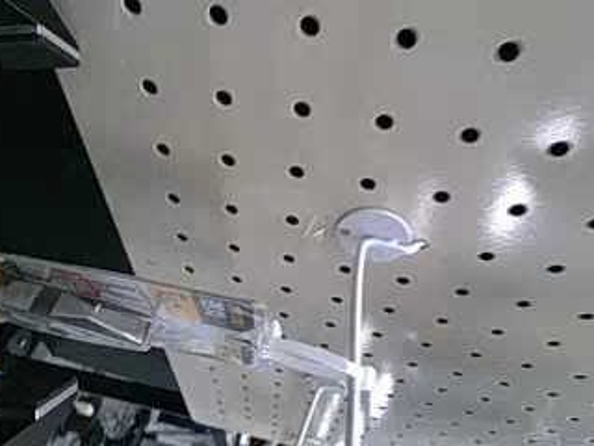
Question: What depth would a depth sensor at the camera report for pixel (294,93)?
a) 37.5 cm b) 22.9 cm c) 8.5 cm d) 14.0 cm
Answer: d

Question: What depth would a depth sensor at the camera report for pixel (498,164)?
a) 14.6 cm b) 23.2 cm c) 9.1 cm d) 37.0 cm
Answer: a

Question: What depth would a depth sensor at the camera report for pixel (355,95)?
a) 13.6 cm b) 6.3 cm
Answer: a

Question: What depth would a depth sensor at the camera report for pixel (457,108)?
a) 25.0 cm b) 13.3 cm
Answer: b

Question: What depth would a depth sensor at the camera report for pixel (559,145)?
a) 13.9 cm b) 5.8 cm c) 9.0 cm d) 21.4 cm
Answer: a

